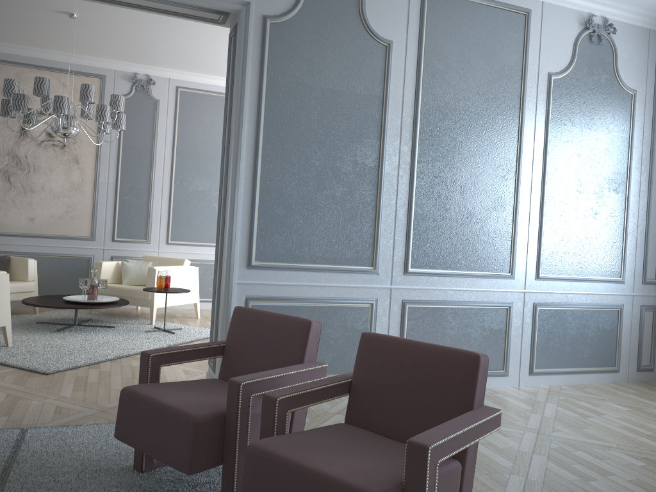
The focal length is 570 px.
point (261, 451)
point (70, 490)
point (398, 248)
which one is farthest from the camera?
point (398, 248)

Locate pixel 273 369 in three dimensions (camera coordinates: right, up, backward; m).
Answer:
(-0.21, -0.52, -2.22)

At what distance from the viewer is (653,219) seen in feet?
14.2

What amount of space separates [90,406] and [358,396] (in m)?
1.70

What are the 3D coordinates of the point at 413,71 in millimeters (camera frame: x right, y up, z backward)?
(537, 1034, -3568)

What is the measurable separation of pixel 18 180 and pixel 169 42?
223cm

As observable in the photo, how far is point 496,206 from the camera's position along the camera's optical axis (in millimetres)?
3812

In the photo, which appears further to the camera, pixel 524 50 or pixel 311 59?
pixel 524 50

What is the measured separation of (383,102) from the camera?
3.50 metres

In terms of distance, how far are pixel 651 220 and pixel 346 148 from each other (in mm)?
2539

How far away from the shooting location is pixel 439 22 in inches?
143

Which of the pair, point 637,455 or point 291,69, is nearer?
point 637,455

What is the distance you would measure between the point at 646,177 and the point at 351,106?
245 cm

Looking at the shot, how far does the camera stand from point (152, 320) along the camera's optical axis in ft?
17.7

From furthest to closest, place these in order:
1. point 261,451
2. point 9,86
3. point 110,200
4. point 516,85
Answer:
point 110,200 > point 9,86 > point 516,85 > point 261,451

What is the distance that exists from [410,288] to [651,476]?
5.24ft

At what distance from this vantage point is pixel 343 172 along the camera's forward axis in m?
3.42

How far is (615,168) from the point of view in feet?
13.7

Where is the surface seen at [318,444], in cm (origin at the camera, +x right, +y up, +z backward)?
(-3, -59, -162)

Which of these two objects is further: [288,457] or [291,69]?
[291,69]

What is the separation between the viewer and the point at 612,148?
416 cm

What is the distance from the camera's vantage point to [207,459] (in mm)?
1811

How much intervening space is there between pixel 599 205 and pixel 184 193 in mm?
4442
